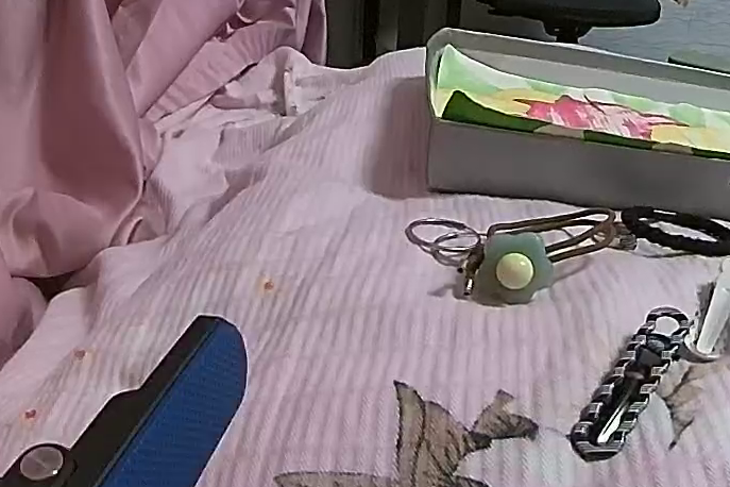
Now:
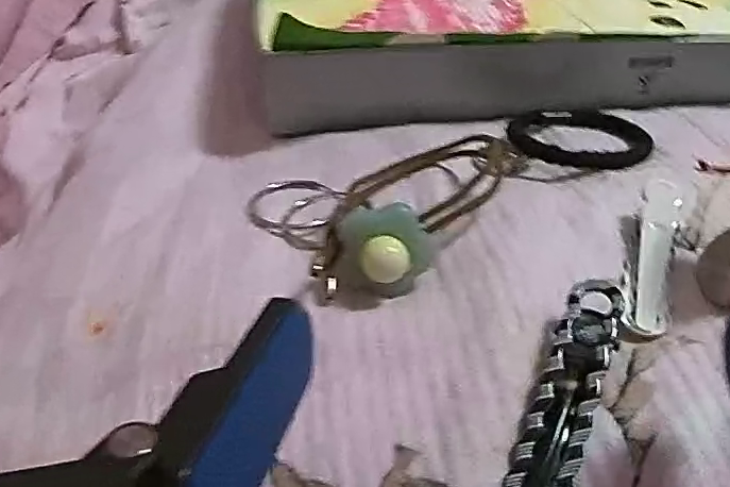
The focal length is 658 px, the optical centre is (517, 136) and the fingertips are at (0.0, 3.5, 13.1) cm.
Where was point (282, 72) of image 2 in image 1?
[447, 139]
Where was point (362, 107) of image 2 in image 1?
[508, 181]
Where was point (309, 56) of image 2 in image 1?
[472, 129]
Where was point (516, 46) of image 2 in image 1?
[640, 151]
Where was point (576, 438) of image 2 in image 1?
[634, 408]
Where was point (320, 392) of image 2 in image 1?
[445, 353]
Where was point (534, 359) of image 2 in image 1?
[614, 355]
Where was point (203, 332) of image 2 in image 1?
[360, 301]
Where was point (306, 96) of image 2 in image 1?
[464, 162]
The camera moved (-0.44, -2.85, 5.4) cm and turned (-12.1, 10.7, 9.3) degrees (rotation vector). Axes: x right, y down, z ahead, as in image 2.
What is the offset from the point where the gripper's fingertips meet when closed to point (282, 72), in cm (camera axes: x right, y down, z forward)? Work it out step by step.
In image 1: (447, 139)
Lens distortion: small
Without the rotation = (447, 139) rotated by (12.1, -10.7, -9.3) degrees = (306, 18)
Shift in y = 18 − 72 = -54 px
Pixels from centre = 18 − 136 = -118 px
Depth = (focal length × move down − pixels from centre × move ahead) ÷ shift = (658 × (-2.85) − (-118) × 5.4) ÷ (-54) = (-1875.3 − (-637.2)) ÷ (-54) = -1238.1 ÷ (-54) = 22.9 cm
Right of the camera ≈ -8.7 cm
Down from the camera ≈ -2.4 cm
Offset = (right, down, depth) − fingertips = (-8.7, -2.4, 22.9) − (0.0, 3.5, 13.1) = (-8.7, -5.9, 9.8) cm
Between the fingers? no
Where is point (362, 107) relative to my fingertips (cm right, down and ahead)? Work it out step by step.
In image 1: (508, 181)
Lens distortion: small
Without the rotation = (508, 181) rotated by (12.1, -10.7, -9.3) degrees = (379, 52)
Shift in y = 52 − 107 = -55 px
Pixels from centre = 52 − 136 = -84 px
Depth = (focal length × move down − pixels from centre × move ahead) ÷ shift = (658 × (-2.85) − (-84) × 5.4) ÷ (-55) = (-1875.3 − (-453.6)) ÷ (-55) = -1421.7 ÷ (-55) = 25.8 cm
Right of the camera ≈ -6.3 cm
Down from the camera ≈ -1.2 cm
Offset = (right, down, depth) − fingertips = (-6.3, -1.2, 25.8) − (0.0, 3.5, 13.1) = (-6.3, -4.7, 12.7) cm
Between the fingers? no
